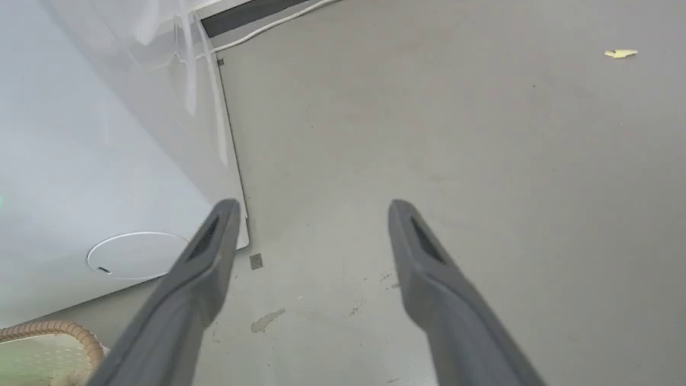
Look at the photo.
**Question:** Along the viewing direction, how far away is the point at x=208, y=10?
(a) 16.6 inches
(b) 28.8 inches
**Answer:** b

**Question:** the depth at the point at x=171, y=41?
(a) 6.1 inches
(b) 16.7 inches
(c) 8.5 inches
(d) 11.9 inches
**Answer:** b

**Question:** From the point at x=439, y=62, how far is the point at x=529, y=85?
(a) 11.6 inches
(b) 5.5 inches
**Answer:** b

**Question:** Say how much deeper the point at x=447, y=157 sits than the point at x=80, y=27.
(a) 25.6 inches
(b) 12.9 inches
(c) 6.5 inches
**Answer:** b

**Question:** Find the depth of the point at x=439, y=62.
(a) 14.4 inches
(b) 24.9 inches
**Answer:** b

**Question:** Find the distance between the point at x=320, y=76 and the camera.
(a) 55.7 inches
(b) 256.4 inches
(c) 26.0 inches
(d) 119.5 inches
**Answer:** c

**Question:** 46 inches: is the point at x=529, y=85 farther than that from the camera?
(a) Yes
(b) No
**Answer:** b

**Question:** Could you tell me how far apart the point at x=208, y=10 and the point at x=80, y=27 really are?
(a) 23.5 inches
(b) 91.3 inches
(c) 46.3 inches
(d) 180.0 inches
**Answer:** a

